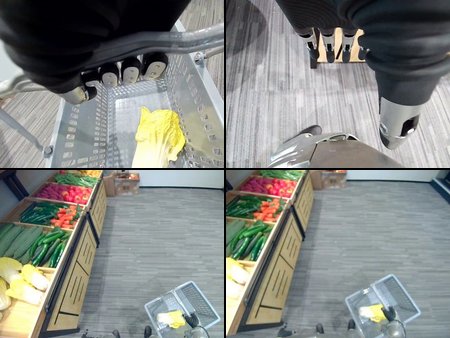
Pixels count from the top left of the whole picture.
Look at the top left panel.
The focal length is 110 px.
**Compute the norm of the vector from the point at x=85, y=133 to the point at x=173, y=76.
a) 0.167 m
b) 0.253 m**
b) 0.253 m

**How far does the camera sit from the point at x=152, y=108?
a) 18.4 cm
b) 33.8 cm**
b) 33.8 cm

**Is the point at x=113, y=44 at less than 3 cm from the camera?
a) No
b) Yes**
a) No

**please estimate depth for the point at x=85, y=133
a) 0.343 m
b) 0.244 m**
b) 0.244 m

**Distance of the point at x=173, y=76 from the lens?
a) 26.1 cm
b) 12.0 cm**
a) 26.1 cm

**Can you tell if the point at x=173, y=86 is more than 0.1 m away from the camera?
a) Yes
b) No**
a) Yes

